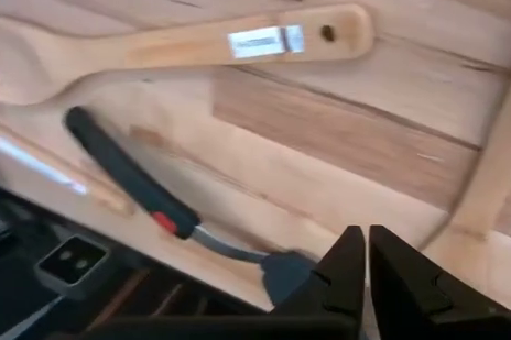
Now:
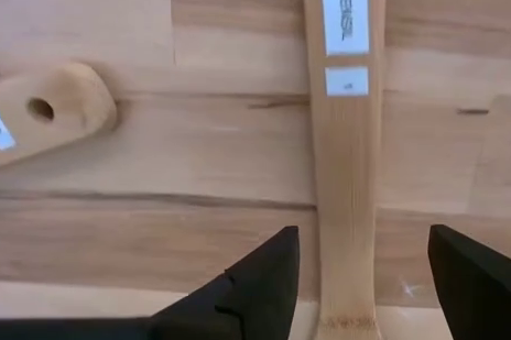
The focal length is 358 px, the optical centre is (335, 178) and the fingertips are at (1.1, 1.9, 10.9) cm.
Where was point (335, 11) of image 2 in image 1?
out of view
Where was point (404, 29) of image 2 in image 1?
out of view
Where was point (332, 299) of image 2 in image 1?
[465, 214]
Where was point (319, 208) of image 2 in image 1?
[486, 152]
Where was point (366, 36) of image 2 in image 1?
out of view
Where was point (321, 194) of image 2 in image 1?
[492, 143]
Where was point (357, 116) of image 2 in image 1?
out of view
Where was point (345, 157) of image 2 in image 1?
out of view
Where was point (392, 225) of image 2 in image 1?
out of view
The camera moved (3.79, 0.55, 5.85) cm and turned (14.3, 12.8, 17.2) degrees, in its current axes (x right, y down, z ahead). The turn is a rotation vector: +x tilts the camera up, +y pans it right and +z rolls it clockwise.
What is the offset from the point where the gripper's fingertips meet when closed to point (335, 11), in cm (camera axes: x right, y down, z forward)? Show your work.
Same point in image 1: out of view, so can't triangulate
Estimated depth ≈ 10.1 cm
Right of the camera = (x − centre x) × depth ÷ focal length = (335 − 335) × 10.1 ÷ 358 = 0.0 cm
Down from the camera = (y − centre y) × depth ÷ focal length = (11 − 178) × 10.1 ÷ 358 = -4.7 cm
From the fingertips = (right, down, depth) − fingertips = (0.0, -4.7, 10.1) − (1.1, 1.9, 10.9) = (-1.1, -6.6, -0.8) cm
Is that point where the fingertips would close? no
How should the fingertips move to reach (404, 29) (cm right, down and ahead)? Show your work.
Same point in image 1: out of view, so can't triangulate
Estimated depth ≈ 10.9 cm
Right of the camera = (x − centre x) × depth ÷ focal length = (404 − 335) × 10.9 ÷ 358 = 2.1 cm
Down from the camera = (y − centre y) × depth ÷ focal length = (29 − 178) × 10.9 ÷ 358 = -4.5 cm
From the fingertips = (right, down, depth) − fingertips = (2.1, -4.5, 10.9) − (1.1, 1.9, 10.9) = (1.0, -6.4, 0.0) cm
Is that point where the fingertips would close? no
